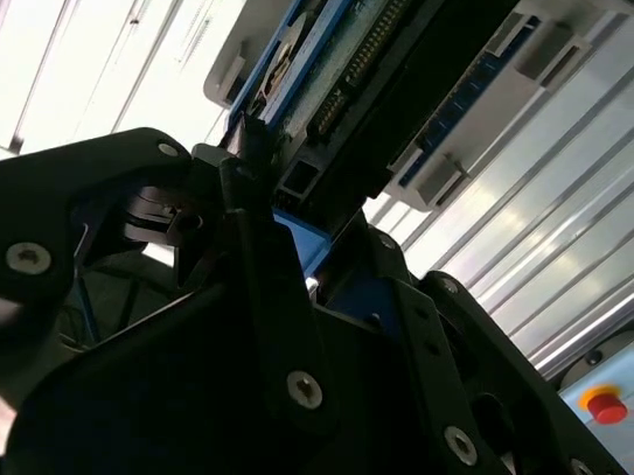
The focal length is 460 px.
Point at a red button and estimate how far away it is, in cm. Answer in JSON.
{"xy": [606, 407], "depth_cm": 42.0}
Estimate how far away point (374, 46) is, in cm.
11.1
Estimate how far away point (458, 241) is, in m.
0.400
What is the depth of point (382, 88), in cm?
11.1
